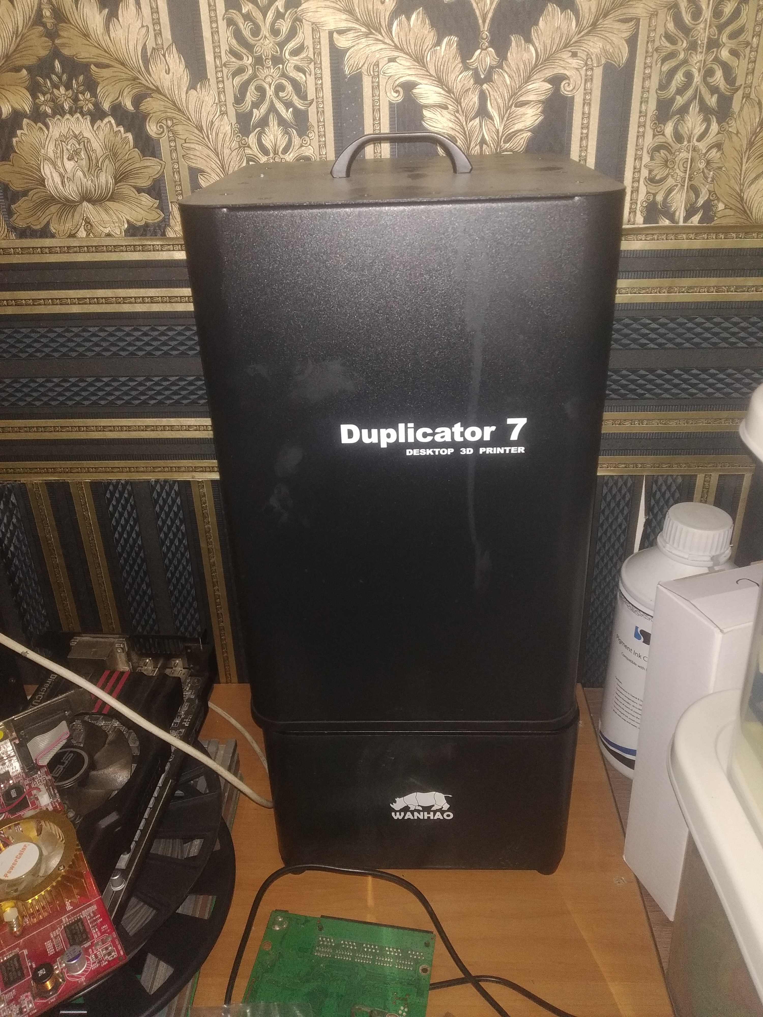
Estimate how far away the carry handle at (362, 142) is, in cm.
40.0
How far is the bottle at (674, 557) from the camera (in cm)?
57.2
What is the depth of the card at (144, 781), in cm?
45.1
